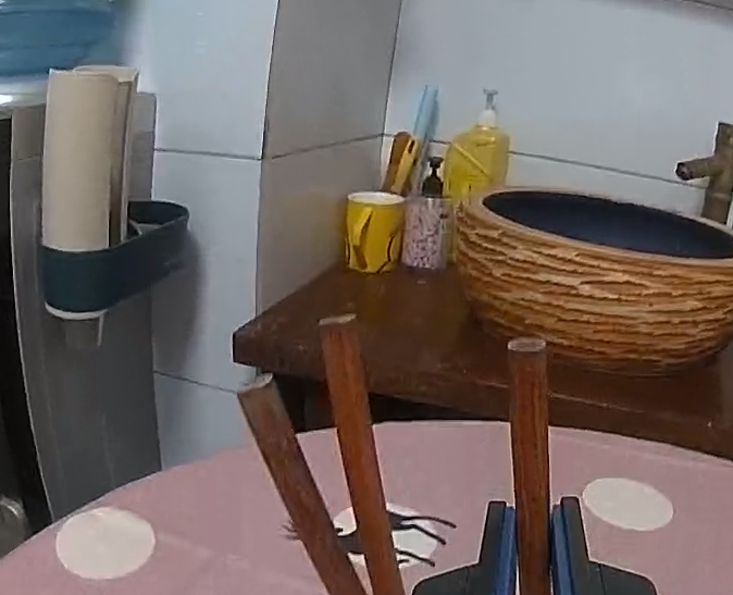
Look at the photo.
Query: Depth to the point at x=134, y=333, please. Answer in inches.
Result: Approximately 32.7 inches
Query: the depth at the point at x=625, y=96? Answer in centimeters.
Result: Approximately 94.8 centimeters
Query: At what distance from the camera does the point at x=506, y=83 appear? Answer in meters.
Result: Approximately 1.008 meters
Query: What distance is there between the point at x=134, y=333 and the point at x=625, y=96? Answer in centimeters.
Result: Approximately 78.9 centimeters
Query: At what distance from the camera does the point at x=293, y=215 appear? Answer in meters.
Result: Approximately 0.850 meters
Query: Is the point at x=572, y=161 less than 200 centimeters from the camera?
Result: Yes
